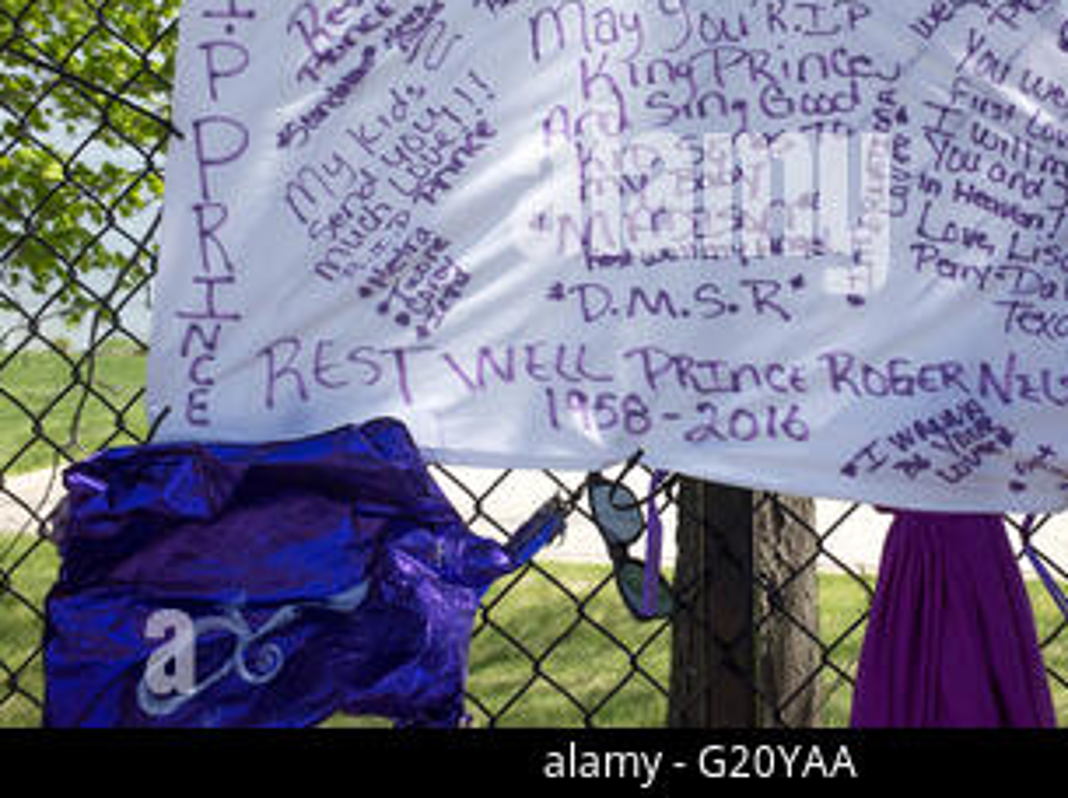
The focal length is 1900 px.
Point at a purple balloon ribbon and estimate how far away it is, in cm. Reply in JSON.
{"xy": [653, 544], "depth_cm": 156.9}
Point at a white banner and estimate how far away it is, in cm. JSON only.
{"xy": [660, 166], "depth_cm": 158.8}
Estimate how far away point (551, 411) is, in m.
1.57
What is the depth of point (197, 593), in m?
1.49
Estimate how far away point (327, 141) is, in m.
1.59
